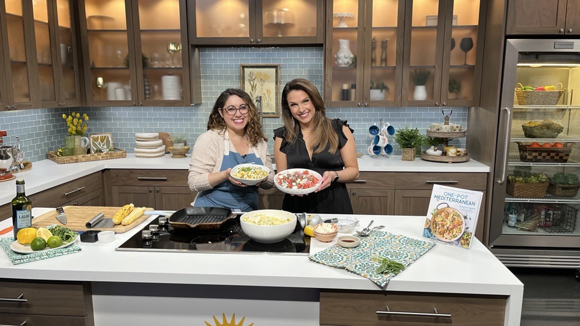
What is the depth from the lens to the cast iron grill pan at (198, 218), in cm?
219.3
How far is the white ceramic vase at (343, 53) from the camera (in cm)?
422.7
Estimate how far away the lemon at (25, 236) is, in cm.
183.7
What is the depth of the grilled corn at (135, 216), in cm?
220.5
